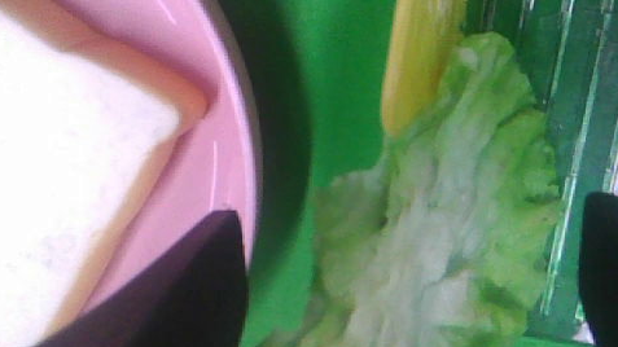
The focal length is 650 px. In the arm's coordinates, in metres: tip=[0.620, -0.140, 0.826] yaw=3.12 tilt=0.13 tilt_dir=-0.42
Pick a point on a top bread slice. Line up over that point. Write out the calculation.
Top bread slice: at (87, 115)
Spot straight below the gripper: (411, 188)
Gap right in the image: about -0.097 m
Gap up in the image: about -0.002 m
Image right, in the arm's axes = (cos(yaw), sin(yaw)) = (cos(3.12), sin(3.12)) = (-1.000, 0.022)
Image up, in the arm's axes = (-sin(yaw), cos(yaw)) = (-0.022, -1.000)
Move = gap right * image right + gap up * image up = -0.097 * (-1.000, 0.022) + (-0.002) * (-0.022, -1.000) = (0.097, 0.000) m
New position = tip + move = (0.620, -0.140) + (0.097, 0.000) = (0.717, -0.140) m
Length of the move = sqrt(0.097^2 + 0.000^2) = 0.097 m
Already lined up (within 0.02 m)? 0.097 >= 0.02, so no
